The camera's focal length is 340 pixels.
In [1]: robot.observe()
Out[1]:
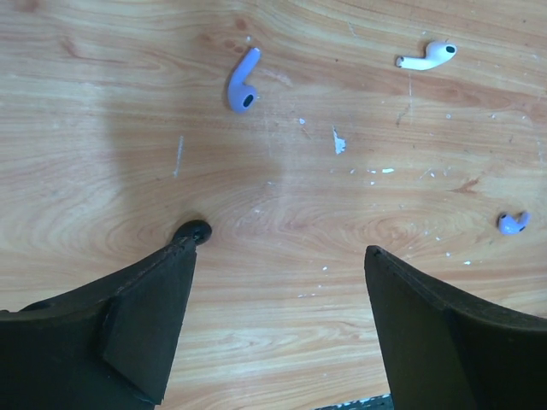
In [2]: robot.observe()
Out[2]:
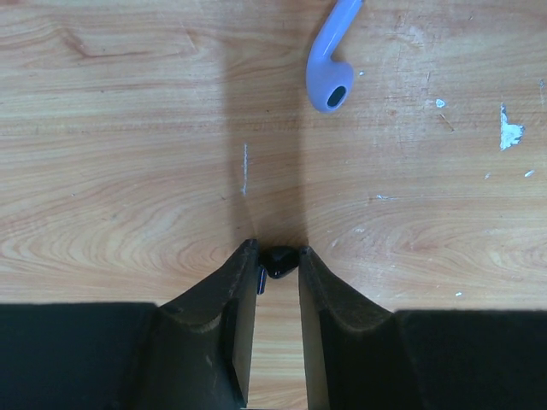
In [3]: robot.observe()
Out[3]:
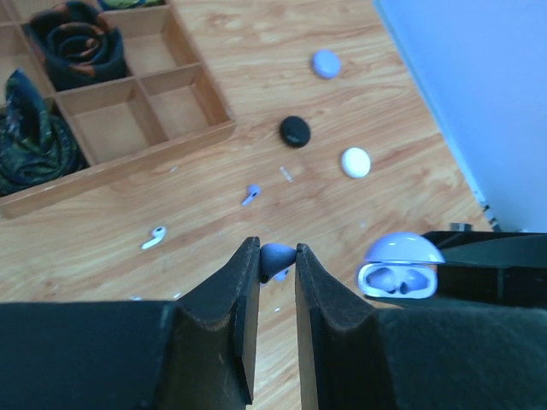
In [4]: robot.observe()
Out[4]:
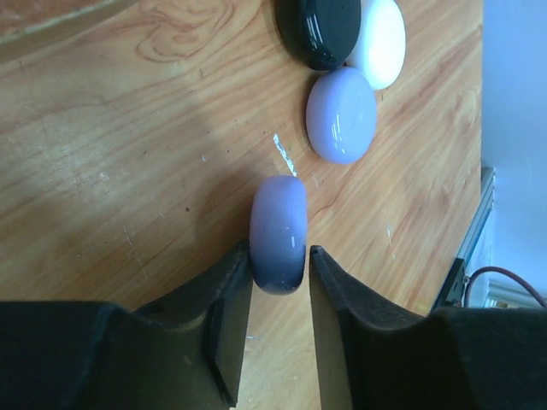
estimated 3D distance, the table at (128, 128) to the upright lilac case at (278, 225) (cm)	5.8
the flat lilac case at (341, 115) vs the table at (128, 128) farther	flat lilac case
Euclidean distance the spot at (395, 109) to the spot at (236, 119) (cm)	15.6
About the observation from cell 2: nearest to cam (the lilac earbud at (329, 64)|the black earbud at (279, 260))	lilac earbud
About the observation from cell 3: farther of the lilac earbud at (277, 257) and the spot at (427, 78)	spot at (427, 78)
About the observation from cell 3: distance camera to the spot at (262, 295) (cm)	41.9
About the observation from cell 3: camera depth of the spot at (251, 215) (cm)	44.2
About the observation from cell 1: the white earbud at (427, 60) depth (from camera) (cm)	19.5
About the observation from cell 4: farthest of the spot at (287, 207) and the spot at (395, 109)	spot at (395, 109)
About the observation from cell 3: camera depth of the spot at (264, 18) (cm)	54.3
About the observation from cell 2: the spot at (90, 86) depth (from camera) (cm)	11.0
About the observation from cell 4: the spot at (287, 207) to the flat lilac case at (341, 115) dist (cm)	6.4
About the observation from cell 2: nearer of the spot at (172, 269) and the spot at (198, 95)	spot at (198, 95)
